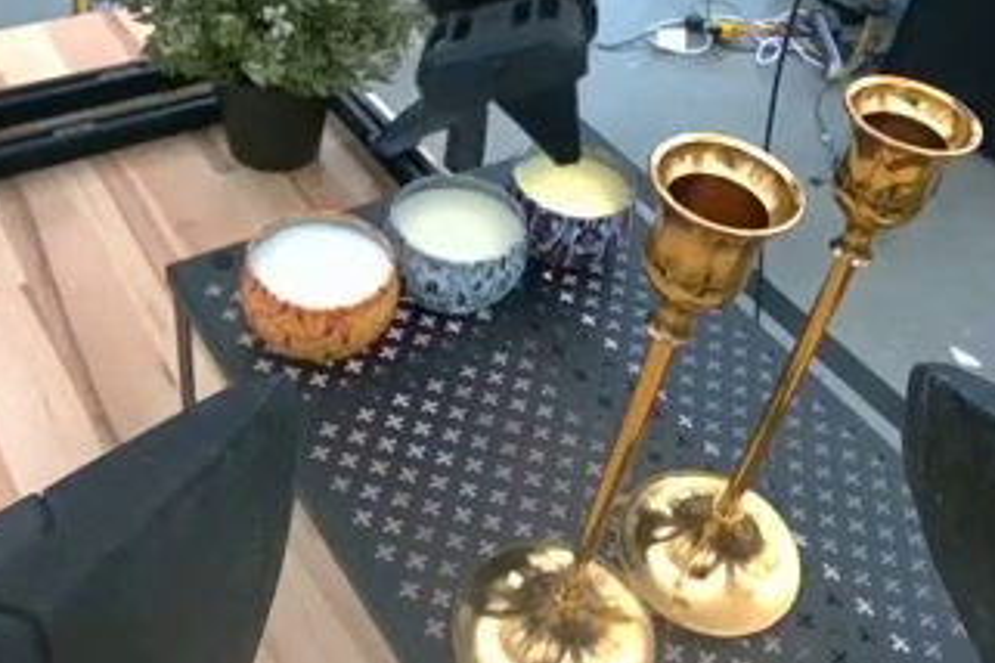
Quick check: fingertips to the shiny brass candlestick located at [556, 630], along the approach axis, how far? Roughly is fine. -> About 16 centimetres
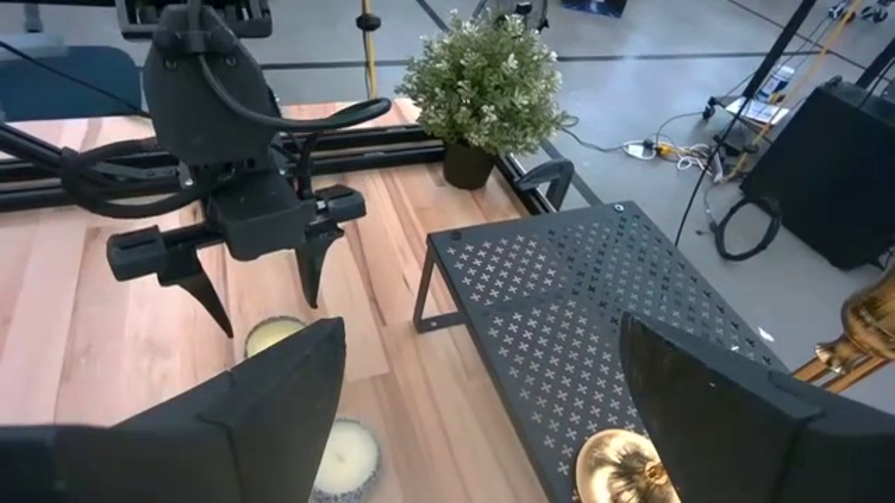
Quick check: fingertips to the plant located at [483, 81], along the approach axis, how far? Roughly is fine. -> About 44 centimetres
